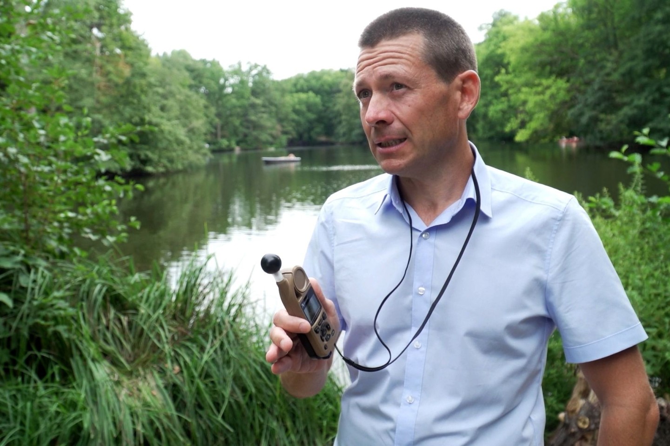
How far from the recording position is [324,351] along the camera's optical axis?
150 centimetres

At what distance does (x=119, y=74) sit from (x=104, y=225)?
956 inches

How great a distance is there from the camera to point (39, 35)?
411cm

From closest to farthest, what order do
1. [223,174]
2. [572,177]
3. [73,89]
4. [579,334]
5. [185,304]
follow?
[579,334]
[185,304]
[572,177]
[73,89]
[223,174]

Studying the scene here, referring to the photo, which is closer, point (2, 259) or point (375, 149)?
point (375, 149)

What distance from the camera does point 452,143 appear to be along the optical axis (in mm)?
1642

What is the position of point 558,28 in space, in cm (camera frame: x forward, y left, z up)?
(3378, -1161, 1016)

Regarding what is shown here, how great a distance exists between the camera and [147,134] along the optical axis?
27.5 m

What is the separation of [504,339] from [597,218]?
12.5ft

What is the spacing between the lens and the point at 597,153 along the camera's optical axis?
2969 centimetres

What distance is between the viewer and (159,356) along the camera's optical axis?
12.8ft

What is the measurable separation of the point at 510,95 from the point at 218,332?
3864cm

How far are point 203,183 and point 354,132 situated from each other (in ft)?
124

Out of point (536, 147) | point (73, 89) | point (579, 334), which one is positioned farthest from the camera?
point (536, 147)

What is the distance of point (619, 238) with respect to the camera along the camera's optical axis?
4148mm

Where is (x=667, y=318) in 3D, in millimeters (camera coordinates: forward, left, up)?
(3307, -1694, -490)

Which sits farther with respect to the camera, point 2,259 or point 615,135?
point 615,135

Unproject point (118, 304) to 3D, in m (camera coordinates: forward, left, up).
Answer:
(4.32, 1.44, -0.55)

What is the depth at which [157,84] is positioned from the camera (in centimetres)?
3030

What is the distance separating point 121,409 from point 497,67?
161 ft

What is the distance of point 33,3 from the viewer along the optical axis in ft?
13.1

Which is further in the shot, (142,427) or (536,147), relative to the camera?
(536,147)

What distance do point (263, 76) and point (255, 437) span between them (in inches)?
2827
